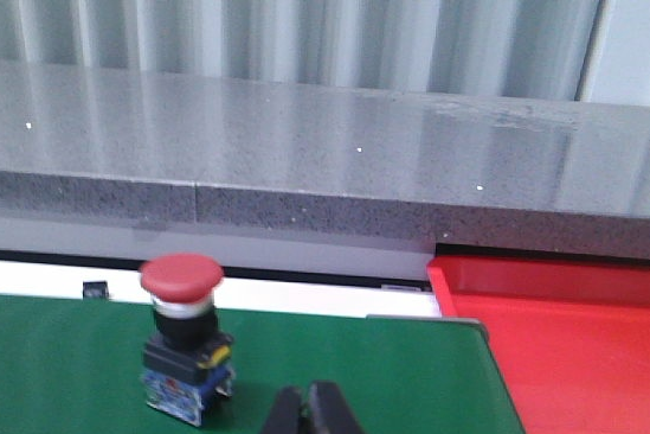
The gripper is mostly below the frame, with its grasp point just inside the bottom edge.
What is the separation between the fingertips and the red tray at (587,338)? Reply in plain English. About 449 millimetres straight-line.
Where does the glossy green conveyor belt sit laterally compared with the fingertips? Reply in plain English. 138 millimetres left.
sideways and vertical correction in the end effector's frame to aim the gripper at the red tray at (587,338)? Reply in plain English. Shift 234 millimetres right and 157 millimetres down.
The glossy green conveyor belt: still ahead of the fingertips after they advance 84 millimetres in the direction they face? yep
